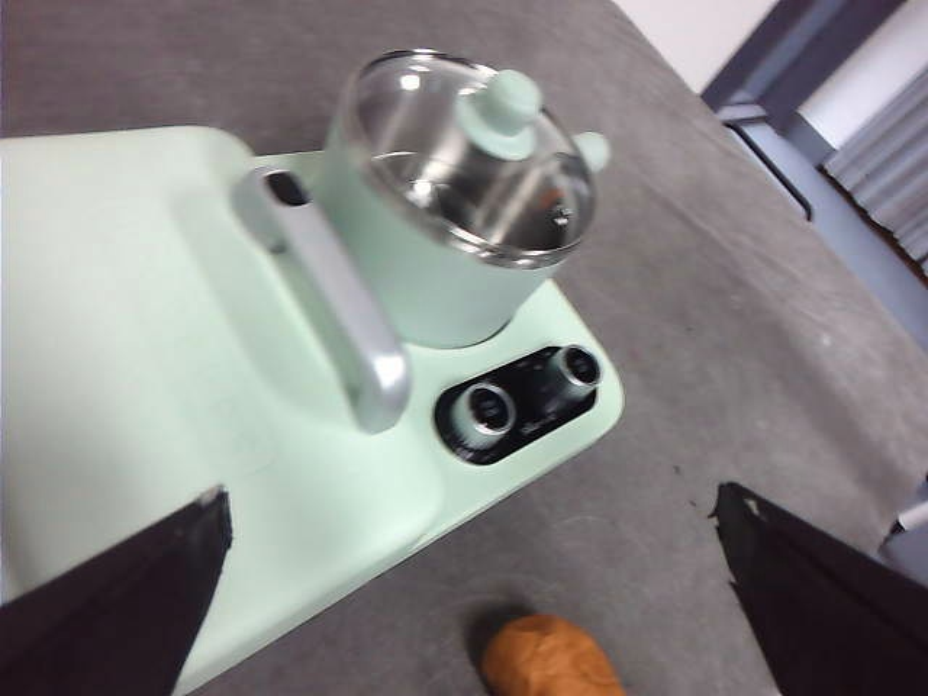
[request] Let me know the length of the lid seen at x=471, y=152.
[reply] 15.4 cm
[request] Between the potato seen at x=551, y=656 and the lid seen at x=471, y=152, what's the distance?
[reply] 27.4 cm
